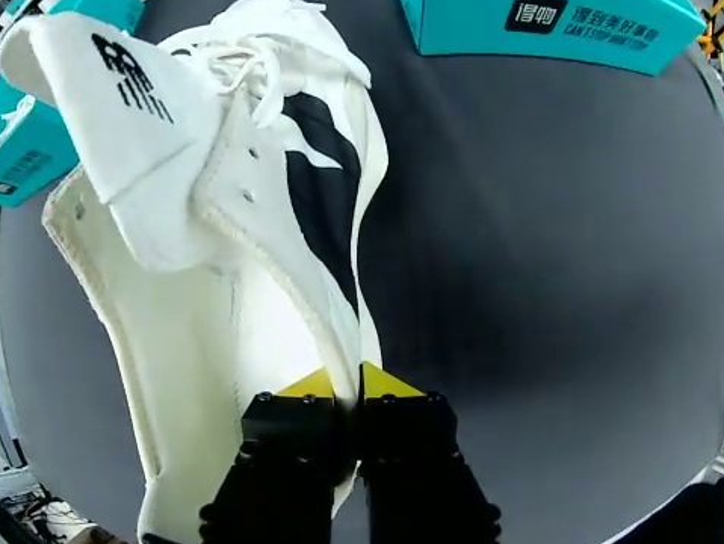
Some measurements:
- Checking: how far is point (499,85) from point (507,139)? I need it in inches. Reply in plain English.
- The segment joining point (499,85) and point (507,139) has a length of 2.4 in.
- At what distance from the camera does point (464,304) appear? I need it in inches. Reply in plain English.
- Looking through the camera, point (464,304) is about 10.0 in away.
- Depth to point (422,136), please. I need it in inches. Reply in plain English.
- Measured from the camera, point (422,136) is 10.1 in away.
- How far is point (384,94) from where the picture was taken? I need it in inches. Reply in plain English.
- The camera is separated from point (384,94) by 10.3 in.
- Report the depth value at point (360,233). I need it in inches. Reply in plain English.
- Relative to the camera, point (360,233) sits at a depth of 10.3 in.
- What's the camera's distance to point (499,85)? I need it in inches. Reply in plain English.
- Looking through the camera, point (499,85) is about 9.9 in away.
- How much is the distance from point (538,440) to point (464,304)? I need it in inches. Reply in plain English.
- Going straight from point (538,440) to point (464,304) covers 6.5 in.
